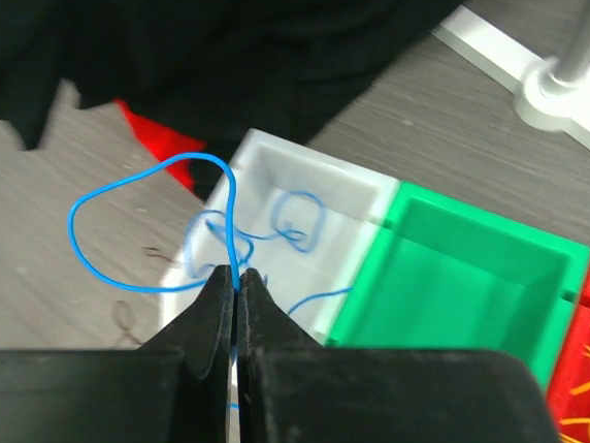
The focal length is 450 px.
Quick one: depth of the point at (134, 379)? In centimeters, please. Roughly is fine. Estimated at 3 centimeters.
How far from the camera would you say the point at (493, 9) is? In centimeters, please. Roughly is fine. Around 46 centimeters.
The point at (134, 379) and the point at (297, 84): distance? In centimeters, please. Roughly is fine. Somewhere around 42 centimeters.
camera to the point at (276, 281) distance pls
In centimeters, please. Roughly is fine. That's 38 centimeters.
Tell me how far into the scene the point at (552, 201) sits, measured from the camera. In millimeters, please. Somewhere near 384 millimeters.
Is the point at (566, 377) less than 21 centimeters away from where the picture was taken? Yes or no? No
